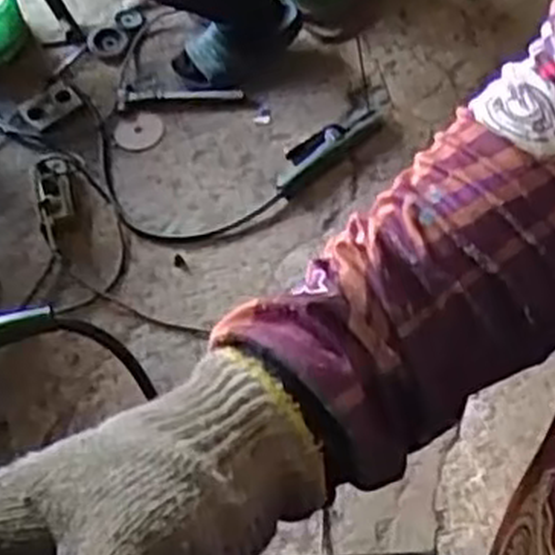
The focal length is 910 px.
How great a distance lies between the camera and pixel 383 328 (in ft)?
1.073

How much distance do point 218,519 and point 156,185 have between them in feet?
4.426

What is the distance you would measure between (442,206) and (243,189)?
125.6cm

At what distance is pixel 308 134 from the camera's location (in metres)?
1.598

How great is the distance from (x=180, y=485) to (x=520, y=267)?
0.151 m

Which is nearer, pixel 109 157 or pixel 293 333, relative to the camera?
pixel 293 333

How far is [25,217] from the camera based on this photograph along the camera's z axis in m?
1.594

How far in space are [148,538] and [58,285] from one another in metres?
1.269

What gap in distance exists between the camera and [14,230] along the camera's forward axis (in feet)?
5.201

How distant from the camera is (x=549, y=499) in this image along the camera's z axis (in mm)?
312

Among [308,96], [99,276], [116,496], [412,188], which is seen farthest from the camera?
[308,96]

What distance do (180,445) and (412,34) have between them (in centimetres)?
149.7

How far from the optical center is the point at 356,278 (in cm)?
33.2

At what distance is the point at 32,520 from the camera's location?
0.912 ft

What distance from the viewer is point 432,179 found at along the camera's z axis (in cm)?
34.9

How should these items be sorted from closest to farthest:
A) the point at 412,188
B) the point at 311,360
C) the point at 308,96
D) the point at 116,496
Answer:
the point at 116,496
the point at 311,360
the point at 412,188
the point at 308,96

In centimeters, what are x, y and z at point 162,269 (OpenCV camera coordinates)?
(-18.7, -1.4, 152.6)

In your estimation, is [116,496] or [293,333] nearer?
[116,496]

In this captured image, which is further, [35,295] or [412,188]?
[35,295]

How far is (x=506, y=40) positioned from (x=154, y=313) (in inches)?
33.18

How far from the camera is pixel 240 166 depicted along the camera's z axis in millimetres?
1609

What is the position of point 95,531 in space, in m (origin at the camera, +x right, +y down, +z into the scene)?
(-0.051, 0.071, 0.264)

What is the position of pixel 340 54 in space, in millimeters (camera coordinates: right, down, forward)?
(118, -415, 1684)
